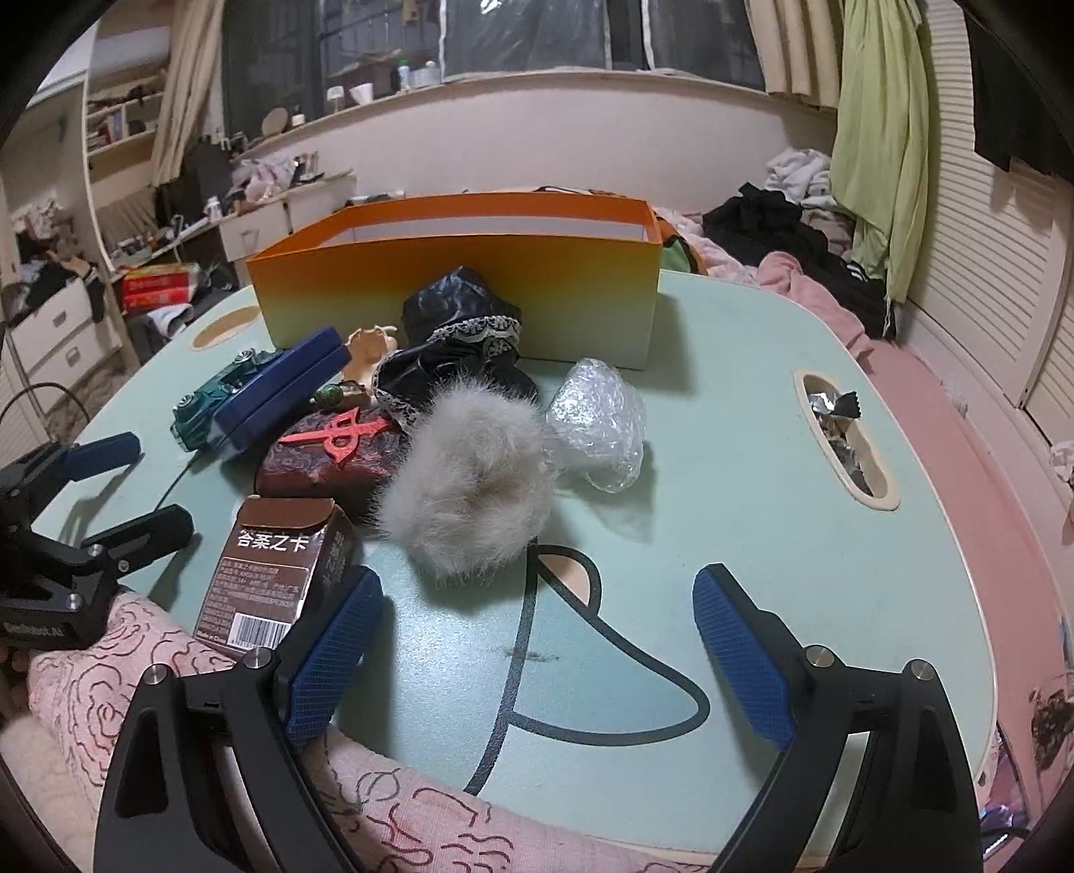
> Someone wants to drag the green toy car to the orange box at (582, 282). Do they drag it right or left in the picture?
Right.
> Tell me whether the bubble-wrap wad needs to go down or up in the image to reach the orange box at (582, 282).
Up.
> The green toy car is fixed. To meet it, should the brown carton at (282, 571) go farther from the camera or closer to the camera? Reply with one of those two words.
Farther.
